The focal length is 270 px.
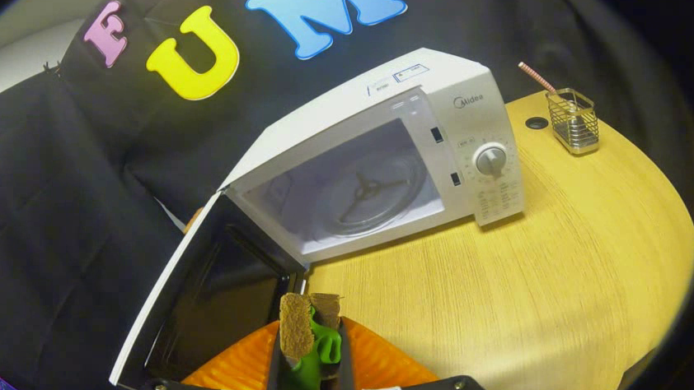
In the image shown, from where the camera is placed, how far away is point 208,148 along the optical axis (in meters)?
0.798

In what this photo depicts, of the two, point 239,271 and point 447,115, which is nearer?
point 447,115

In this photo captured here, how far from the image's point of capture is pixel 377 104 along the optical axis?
0.279 meters

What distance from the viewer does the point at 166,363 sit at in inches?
5.93

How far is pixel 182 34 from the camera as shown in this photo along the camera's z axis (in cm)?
55.4

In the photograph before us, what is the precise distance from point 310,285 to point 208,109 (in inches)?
26.06

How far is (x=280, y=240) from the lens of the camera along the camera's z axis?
0.428 metres

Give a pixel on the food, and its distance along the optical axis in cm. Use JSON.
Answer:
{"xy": [308, 363], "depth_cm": 9.3}

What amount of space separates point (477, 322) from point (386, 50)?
67.9cm

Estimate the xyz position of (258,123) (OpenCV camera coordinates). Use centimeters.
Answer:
(-25.4, -25.0, 74.2)

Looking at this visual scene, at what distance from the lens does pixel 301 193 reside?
54.1cm

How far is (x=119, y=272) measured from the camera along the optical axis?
687mm

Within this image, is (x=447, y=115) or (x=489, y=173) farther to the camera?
(x=489, y=173)

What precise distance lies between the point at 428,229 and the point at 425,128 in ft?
0.702

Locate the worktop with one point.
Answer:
[560,280]

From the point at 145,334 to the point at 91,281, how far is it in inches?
33.03

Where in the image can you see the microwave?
[385,157]

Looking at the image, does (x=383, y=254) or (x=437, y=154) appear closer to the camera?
(x=437, y=154)

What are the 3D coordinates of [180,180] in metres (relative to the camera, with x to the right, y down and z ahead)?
(-0.622, -0.076, 0.878)

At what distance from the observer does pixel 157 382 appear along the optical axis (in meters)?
0.048
